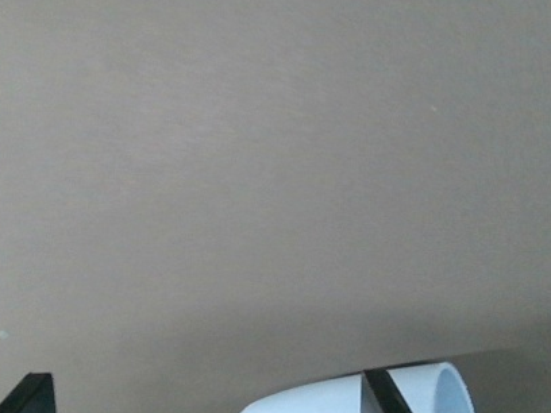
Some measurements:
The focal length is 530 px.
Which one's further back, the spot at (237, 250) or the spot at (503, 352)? Probably the spot at (237, 250).
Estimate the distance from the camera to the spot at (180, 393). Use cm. 32.4 cm.
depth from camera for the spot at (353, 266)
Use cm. Approximately 27.2 cm.
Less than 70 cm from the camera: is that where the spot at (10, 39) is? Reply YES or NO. YES.
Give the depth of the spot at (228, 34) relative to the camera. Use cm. About 28.1 cm.
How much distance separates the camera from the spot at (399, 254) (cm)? That's 26.3 cm.
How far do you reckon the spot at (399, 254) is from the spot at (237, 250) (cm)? It comes to 8.9 cm.
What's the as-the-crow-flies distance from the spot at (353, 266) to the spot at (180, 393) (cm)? Straight line: 14.1 cm.
